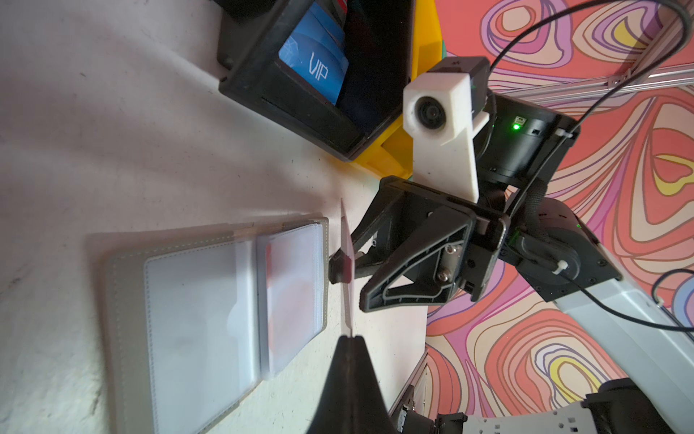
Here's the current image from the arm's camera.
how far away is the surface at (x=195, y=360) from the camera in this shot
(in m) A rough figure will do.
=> Its depth is about 0.13 m.
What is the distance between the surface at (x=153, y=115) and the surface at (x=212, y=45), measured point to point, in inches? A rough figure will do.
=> 2 in or so.
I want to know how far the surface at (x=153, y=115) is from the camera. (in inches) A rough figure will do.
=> 4 in from the camera.
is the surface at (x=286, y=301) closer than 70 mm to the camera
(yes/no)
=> no
